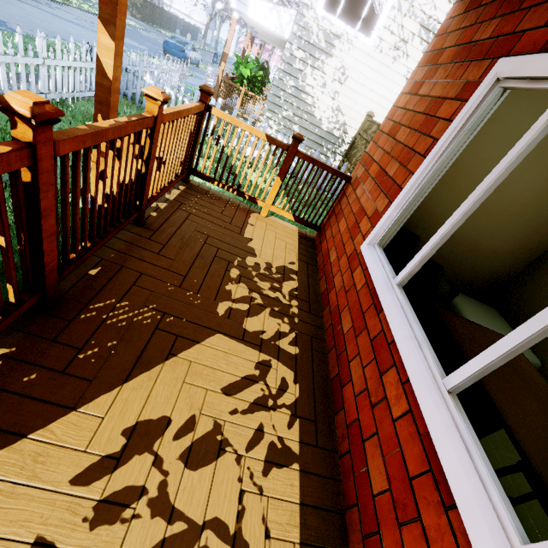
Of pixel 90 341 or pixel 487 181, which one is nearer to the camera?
pixel 487 181

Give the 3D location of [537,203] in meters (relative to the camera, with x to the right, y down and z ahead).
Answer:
(3.27, -0.88, 3.40)

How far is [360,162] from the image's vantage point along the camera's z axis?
330 centimetres

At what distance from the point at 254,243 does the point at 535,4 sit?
101 inches

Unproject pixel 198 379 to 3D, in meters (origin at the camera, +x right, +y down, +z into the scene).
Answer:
(-0.45, 0.62, 1.62)

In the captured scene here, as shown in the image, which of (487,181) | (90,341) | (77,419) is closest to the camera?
(77,419)

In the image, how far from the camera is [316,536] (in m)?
1.29

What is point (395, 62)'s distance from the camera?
9031 mm

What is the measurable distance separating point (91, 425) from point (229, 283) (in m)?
1.36

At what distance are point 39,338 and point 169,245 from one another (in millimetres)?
1199

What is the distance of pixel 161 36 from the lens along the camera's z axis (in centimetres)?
2995

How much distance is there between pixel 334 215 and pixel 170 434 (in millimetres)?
2890

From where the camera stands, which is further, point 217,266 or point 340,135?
point 340,135

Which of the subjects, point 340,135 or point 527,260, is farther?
point 340,135

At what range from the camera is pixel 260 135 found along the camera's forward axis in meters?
3.15

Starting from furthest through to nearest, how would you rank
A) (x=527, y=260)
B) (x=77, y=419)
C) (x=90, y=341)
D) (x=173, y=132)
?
(x=527, y=260), (x=173, y=132), (x=90, y=341), (x=77, y=419)

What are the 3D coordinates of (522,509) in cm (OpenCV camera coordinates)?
(172, 163, 190)

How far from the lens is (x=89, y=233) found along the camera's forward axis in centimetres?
177

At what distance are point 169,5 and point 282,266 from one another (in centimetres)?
7380

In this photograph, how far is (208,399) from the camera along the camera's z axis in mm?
1559

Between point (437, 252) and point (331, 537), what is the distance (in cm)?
363

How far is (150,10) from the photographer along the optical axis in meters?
34.7

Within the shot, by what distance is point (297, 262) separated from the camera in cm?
316
